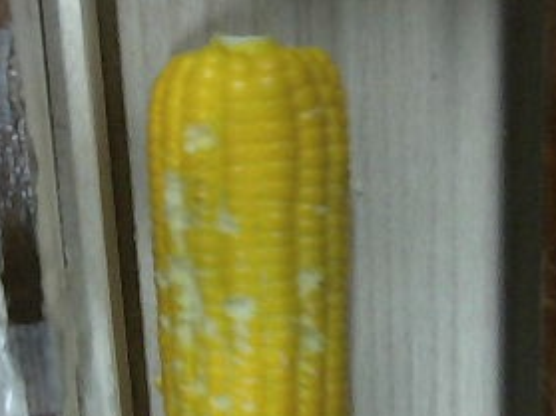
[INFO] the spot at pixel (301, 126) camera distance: 21.0 cm
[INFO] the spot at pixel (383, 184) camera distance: 25.8 cm
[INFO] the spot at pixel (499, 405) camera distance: 27.5 cm
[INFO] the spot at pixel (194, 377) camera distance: 21.8 cm
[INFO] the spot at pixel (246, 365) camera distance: 21.5 cm
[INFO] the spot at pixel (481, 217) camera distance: 26.2 cm
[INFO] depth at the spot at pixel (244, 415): 21.8 cm
